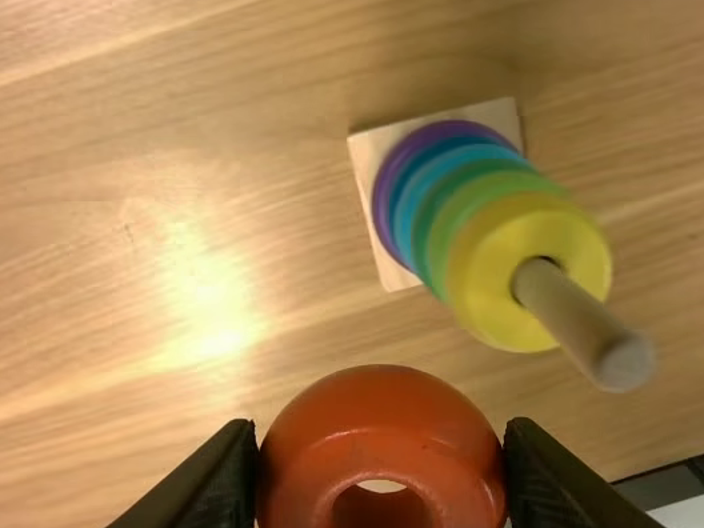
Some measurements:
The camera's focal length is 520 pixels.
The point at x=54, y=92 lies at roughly 25.6 cm from the camera.
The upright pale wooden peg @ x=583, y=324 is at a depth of 11.1 cm.
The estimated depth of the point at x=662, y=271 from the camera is 30.0 cm.
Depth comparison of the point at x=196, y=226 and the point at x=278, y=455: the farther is the point at x=196, y=226.
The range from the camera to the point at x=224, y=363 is 30.4 cm.
